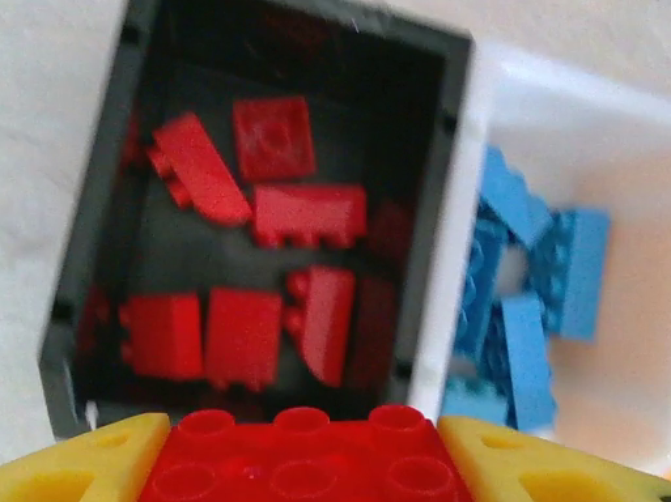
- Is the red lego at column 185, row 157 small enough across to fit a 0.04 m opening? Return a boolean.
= True
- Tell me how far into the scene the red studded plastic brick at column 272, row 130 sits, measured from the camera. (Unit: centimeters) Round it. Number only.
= 22
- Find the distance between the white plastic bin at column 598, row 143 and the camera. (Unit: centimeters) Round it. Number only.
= 23
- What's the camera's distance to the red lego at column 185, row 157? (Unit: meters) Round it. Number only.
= 0.21
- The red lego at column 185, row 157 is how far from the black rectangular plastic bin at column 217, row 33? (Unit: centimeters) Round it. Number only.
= 5
